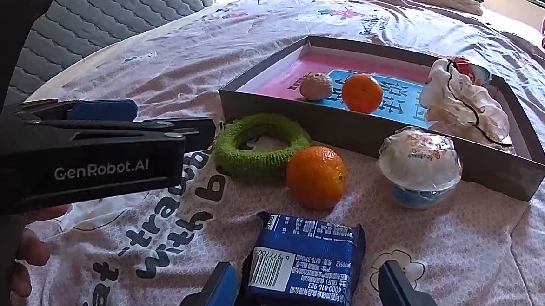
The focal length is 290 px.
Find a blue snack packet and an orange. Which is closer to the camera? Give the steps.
Blue snack packet: at (301, 271), depth: about 13.3 cm
Orange: at (316, 171), depth: about 16.9 cm
Compare the depths: 13.3 < 16.9
Closer to the camera: blue snack packet
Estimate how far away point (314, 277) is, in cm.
13.1
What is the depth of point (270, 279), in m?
0.131
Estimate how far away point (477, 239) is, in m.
0.165
